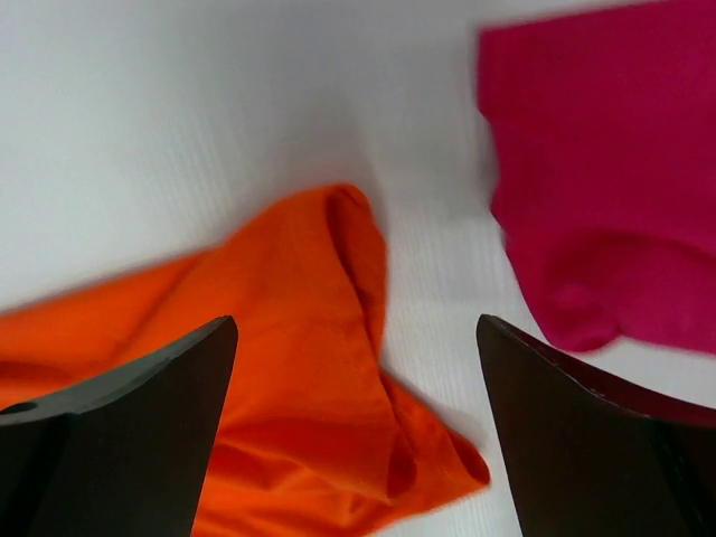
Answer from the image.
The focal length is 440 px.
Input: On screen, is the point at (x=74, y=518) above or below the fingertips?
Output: below
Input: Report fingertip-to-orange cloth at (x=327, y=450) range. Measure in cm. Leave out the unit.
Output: 11.4
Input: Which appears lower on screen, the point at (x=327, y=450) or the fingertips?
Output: the point at (x=327, y=450)
